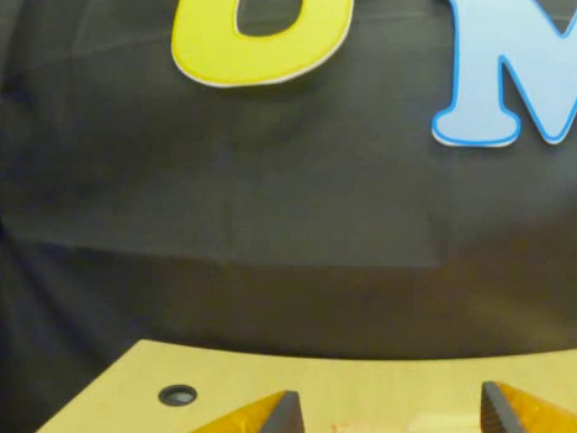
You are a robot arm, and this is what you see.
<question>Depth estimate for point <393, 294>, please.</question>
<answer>The depth is 549 millimeters.</answer>
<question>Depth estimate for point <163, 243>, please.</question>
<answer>The depth is 629 millimeters.</answer>
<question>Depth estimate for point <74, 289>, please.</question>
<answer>The depth is 700 millimeters.</answer>
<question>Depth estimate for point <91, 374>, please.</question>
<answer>The depth is 734 millimeters.</answer>
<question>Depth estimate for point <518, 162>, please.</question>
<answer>The depth is 481 millimeters.</answer>
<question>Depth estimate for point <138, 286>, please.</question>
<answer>The depth is 656 millimeters.</answer>
